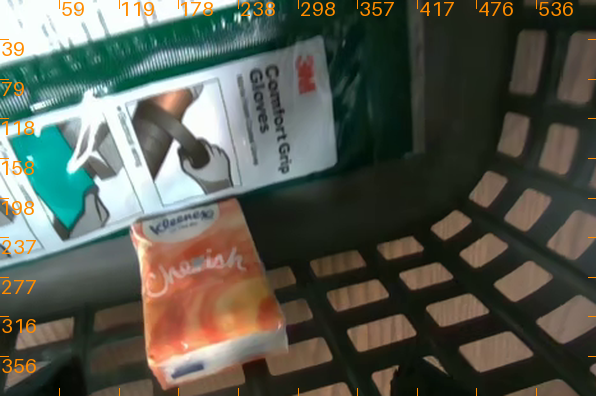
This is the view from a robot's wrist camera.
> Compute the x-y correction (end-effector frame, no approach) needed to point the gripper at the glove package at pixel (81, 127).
Left by 6.1 cm and up by 3.6 cm
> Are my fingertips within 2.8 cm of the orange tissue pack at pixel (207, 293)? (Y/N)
N
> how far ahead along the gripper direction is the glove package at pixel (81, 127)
9.5 cm
